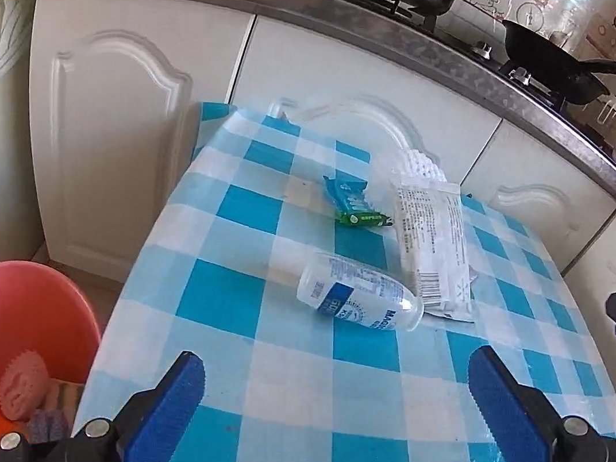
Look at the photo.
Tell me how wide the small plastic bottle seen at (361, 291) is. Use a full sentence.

In reality, the small plastic bottle seen at (361, 291) is 4.2 centimeters wide.

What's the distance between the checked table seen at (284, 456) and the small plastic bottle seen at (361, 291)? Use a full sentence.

The segment joining the checked table seen at (284, 456) and the small plastic bottle seen at (361, 291) has a length of 12.4 centimeters.

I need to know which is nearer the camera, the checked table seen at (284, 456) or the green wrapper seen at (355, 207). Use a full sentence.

Depth-wise, of the checked table seen at (284, 456) and the green wrapper seen at (355, 207), the nearer is the checked table.

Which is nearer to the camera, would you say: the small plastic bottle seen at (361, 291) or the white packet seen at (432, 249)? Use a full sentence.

Measured from the camera, the closer of the small plastic bottle seen at (361, 291) and the white packet seen at (432, 249) is the small plastic bottle.

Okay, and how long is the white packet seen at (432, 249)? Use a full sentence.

At its longest, the white packet seen at (432, 249) measures roughly 13.4 centimeters.

